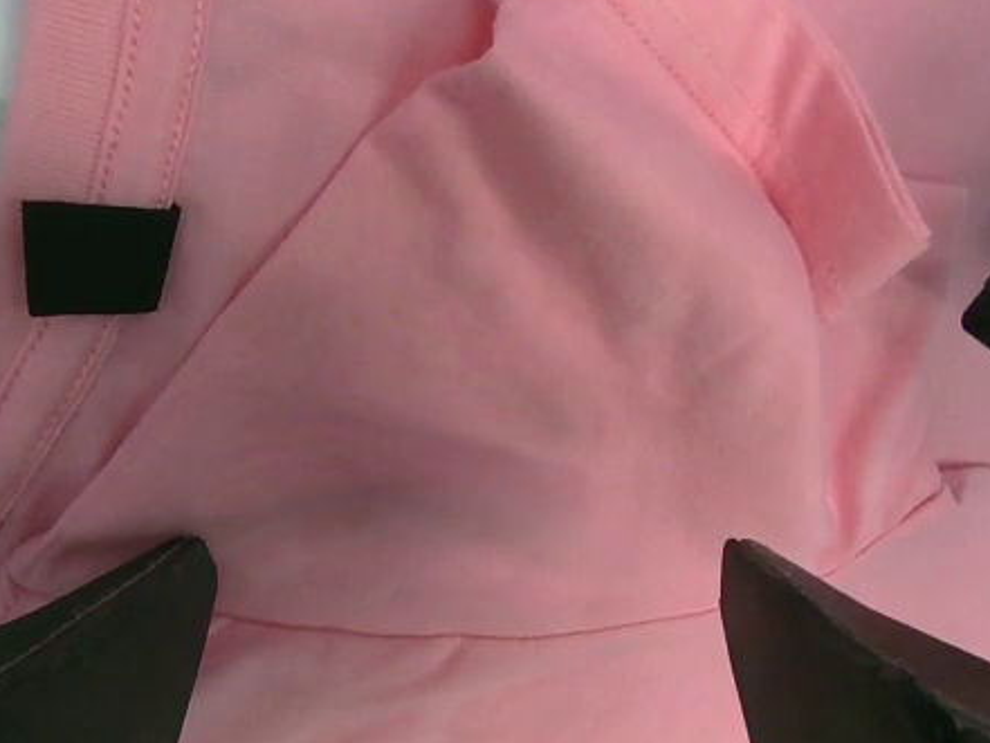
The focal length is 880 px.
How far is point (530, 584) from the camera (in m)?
0.183
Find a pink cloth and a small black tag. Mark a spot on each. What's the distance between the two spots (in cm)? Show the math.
Pink cloth: pixel (569, 286), depth ≈ 15.6 cm
Small black tag: pixel (95, 259), depth ≈ 12.3 cm
Difference in the image plane ≈ 6.9 cm
Depth difference = 15.6 − 12.3 = 3.3 cm
Total distance = √(difference in the image plane² + depth difference²) = √(6.9² + 3.3²) = 7.6 cm
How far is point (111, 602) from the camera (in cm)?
11.1
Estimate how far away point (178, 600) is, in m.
0.132
